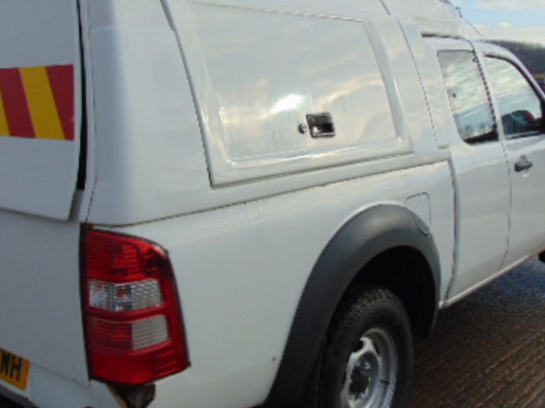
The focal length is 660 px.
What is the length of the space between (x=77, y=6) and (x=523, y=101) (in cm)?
320

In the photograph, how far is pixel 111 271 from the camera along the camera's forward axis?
1.84 meters

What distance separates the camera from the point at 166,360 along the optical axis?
6.36 feet

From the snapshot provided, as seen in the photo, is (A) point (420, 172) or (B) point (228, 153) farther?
(A) point (420, 172)

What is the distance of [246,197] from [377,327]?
1.01 metres

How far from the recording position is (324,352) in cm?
255

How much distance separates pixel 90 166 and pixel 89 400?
71 centimetres

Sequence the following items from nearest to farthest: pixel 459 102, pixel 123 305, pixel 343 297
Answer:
pixel 123 305 < pixel 343 297 < pixel 459 102

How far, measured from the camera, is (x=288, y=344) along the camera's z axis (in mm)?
2348

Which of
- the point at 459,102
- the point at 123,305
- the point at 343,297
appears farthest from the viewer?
the point at 459,102

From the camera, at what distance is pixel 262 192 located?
2.20 meters

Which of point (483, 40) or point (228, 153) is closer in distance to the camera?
point (228, 153)

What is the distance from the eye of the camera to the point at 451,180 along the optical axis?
3283mm

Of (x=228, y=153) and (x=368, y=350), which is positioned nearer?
(x=228, y=153)

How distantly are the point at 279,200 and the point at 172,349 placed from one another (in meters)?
0.64

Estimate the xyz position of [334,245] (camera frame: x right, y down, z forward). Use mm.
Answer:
(228, 152, 2486)

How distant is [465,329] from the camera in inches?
180

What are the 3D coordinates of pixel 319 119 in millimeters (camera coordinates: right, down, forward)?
(178, -323, 2521)

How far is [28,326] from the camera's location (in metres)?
2.10

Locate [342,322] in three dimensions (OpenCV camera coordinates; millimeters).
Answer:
(266, 455, 2592)

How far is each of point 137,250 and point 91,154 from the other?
311 millimetres

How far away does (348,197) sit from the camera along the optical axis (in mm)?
2590

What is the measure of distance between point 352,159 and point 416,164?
0.53m
